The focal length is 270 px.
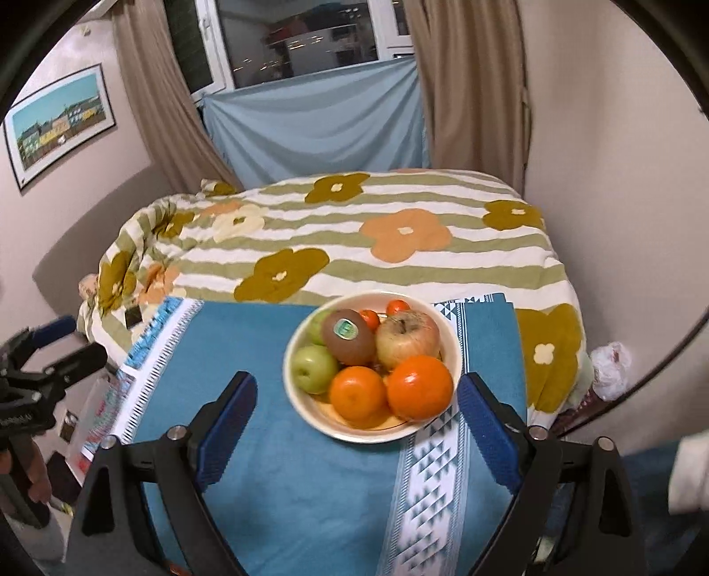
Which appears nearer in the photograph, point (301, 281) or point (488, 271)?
point (488, 271)

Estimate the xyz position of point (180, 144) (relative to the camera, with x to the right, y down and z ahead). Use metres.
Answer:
(-1.142, -1.037, 1.274)

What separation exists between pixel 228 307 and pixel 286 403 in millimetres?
232

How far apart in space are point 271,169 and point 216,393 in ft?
5.083

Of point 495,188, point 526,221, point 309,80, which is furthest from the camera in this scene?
point 309,80

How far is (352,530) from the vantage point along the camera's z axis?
195 mm

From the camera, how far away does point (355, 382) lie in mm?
255

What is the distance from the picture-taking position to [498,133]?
1.030m

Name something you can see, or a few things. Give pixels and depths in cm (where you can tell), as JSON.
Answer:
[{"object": "cream bowl", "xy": [453, 355], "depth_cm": 28.3}, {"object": "kiwi", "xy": [348, 337], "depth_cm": 27.0}, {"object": "pale apple", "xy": [408, 339], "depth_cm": 26.3}, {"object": "white plastic bag", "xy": [614, 366]}, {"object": "blue sheet", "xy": [319, 129], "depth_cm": 129.8}, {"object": "teal cloth", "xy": [284, 465], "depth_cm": 25.1}]

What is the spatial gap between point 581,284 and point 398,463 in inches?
35.82

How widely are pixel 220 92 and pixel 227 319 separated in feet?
5.171

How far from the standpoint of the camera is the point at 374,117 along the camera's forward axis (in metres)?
1.223

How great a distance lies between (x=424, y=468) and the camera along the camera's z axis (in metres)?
0.231

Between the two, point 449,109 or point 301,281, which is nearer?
point 301,281

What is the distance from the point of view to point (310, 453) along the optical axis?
259 millimetres

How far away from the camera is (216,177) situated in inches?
59.24

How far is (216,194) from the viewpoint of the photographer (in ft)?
4.830

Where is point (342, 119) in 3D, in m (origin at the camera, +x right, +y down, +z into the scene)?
(-0.069, -1.008, 1.246)
